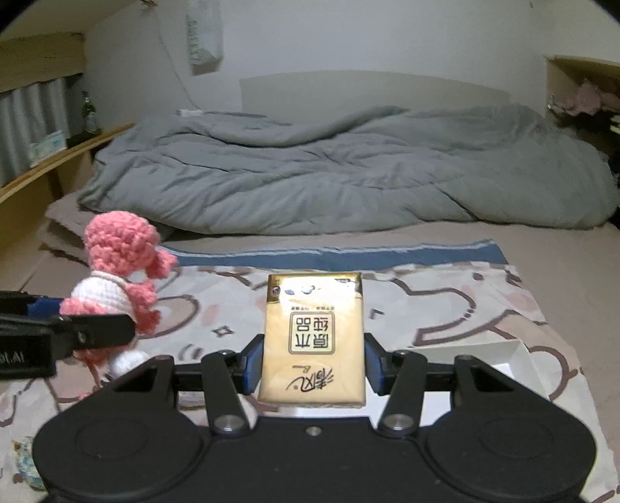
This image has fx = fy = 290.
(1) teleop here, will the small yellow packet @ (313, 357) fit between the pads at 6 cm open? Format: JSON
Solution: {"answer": true}
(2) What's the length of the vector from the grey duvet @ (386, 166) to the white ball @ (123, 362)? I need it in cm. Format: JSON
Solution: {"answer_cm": 73.3}
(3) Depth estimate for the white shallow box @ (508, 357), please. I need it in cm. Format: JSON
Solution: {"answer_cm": 33.0}
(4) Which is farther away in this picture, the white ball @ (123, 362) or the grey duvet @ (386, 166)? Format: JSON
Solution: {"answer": "grey duvet"}
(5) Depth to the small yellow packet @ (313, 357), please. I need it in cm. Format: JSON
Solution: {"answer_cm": 12.1}
